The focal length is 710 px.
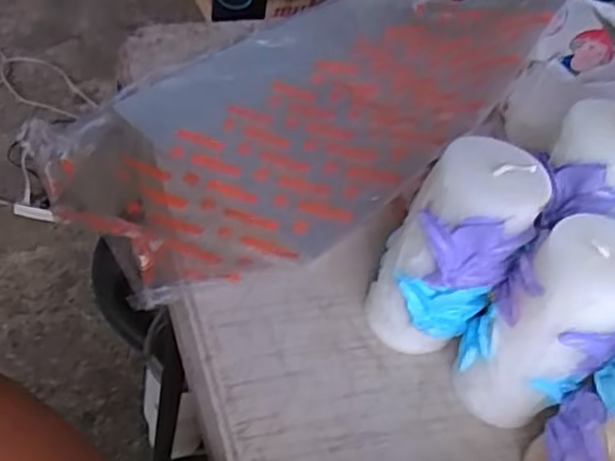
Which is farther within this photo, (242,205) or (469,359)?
(242,205)

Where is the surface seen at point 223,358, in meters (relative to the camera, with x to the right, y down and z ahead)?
(-0.043, 0.065, 0.354)

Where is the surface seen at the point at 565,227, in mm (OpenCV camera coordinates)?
(102, -1, 307)

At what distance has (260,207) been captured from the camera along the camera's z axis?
16.68 inches

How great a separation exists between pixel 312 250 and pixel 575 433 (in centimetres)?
15.8

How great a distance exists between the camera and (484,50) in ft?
1.731

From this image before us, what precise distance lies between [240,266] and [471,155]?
0.135 m

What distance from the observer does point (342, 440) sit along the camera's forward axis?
33.4 centimetres

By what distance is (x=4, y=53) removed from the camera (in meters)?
1.680

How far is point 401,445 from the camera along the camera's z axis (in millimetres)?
341

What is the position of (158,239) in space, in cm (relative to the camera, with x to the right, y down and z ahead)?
(-8.4, 0.5, 39.2)

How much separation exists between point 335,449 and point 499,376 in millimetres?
81

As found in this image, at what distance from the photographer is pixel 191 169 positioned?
43.4cm

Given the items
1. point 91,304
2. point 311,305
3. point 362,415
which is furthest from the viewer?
point 91,304

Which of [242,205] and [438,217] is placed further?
[242,205]

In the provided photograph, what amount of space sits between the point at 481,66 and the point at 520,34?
3.5 cm

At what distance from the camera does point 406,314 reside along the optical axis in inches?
14.16

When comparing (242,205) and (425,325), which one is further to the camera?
(242,205)

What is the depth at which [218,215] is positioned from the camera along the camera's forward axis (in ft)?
1.360

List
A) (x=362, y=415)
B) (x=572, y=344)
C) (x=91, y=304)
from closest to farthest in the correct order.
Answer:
(x=572, y=344) → (x=362, y=415) → (x=91, y=304)

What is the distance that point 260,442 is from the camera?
328 mm

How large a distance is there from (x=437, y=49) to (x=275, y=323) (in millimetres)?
273
